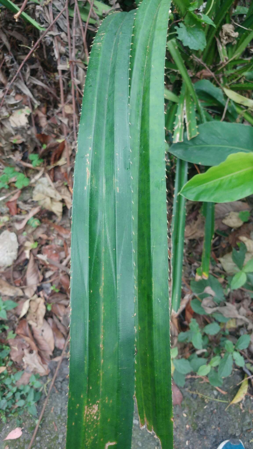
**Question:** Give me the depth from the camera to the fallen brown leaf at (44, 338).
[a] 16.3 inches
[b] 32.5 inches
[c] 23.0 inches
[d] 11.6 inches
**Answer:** c

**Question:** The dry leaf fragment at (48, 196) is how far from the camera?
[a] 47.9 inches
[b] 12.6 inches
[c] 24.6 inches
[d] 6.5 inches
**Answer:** c

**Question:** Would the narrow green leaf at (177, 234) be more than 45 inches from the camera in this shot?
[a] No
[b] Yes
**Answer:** a

